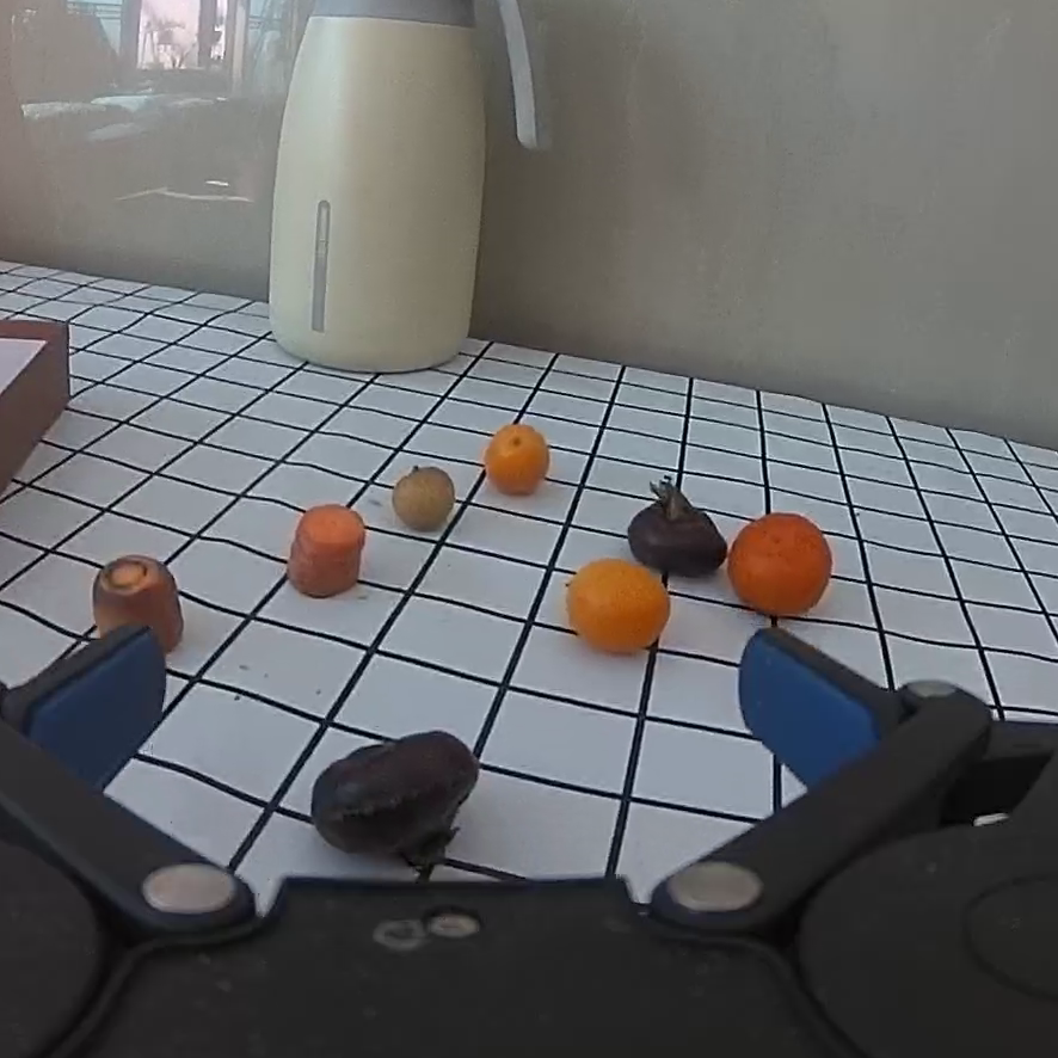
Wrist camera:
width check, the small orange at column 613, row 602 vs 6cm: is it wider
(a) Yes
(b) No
(b)
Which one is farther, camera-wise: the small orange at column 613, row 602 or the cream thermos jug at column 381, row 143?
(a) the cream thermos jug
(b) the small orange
(a)
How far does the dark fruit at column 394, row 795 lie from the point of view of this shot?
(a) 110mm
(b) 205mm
(b)
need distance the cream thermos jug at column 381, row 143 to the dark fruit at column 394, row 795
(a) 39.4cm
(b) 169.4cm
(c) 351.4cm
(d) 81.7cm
(a)
